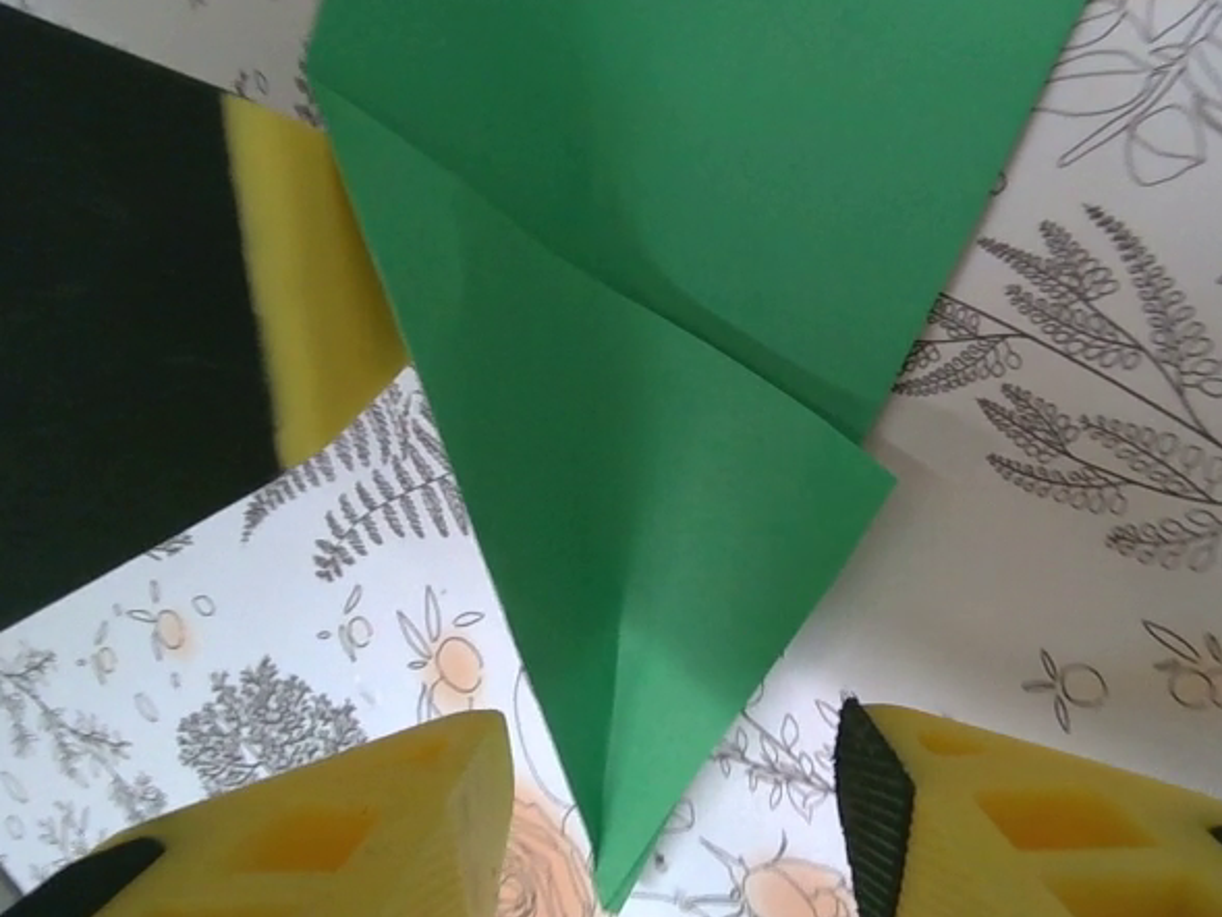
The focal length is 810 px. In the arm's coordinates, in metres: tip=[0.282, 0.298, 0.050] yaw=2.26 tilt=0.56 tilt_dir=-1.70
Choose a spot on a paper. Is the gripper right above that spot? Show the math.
Paper: pixel (644, 561)
Going straight down, the gripper lands at: (767, 655)
Error right in the picture ~ -0.019 m
Error up in the picture ~ 0.015 m
Picture right, in the arm's axes = (cos(yaw), sin(yaw)) = (cos(2.26), sin(2.26)) = (-0.636, 0.772)
Picture up, in the arm's axes = (-sin(yaw), cos(yaw)) = (-0.772, -0.636)
Move = error right * picture right + error up * picture up = -0.019 * (-0.636, 0.772) + 0.015 * (-0.772, -0.636) = (0.001, -0.024) m
Target = tip + move = (0.282, 0.298) + (0.001, -0.024) = (0.283, 0.274) m
Length of the move = sqrt(0.001**2 + (-0.024)**2) = 0.024 m
Lined up (within 0.02 m)? 0.024 >= 0.02, so no
